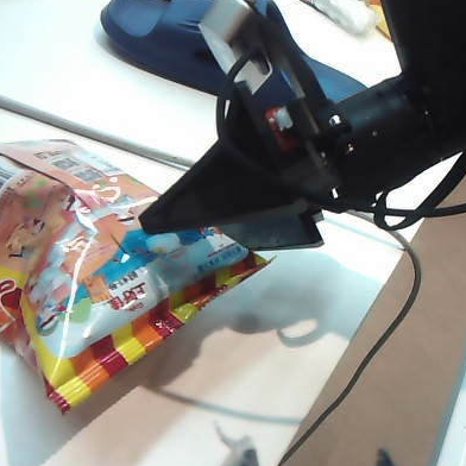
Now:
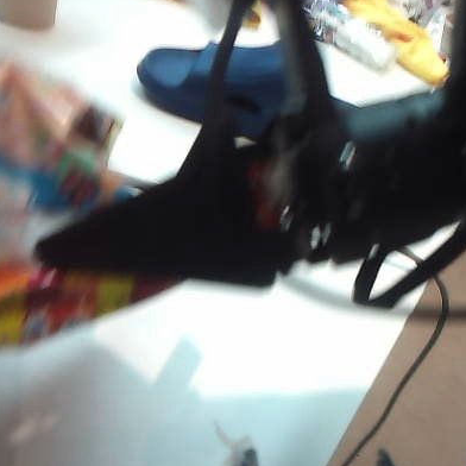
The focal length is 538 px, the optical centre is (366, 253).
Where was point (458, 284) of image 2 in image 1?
[427, 260]
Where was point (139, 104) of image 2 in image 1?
[103, 54]
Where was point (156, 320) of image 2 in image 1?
hidden
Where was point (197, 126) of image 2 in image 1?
[165, 81]
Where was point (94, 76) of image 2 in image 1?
[54, 21]
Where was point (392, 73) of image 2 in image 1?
[372, 39]
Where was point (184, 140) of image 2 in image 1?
[151, 95]
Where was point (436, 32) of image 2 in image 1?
hidden
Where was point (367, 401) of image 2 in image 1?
[337, 372]
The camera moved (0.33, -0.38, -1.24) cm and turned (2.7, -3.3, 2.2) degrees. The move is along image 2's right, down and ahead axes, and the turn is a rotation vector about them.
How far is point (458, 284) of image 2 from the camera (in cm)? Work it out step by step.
In image 1: (427, 260)
Lens distortion: small
Without the rotation = (427, 260) rotated by (-2.7, 3.3, -2.2) degrees = (459, 283)
Disparity in x = 459 - 458 = 1 px, too small to triangulate
Depth by eye: about 171.0 cm
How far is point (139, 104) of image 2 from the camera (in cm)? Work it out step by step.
In image 1: (103, 54)
Lens distortion: small
Without the rotation = (103, 54) rotated by (-2.7, 3.3, -2.2) degrees = (137, 96)
Disparity in y = 96 - 104 = -8 px, too small to triangulate
Depth by eye: about 51.9 cm
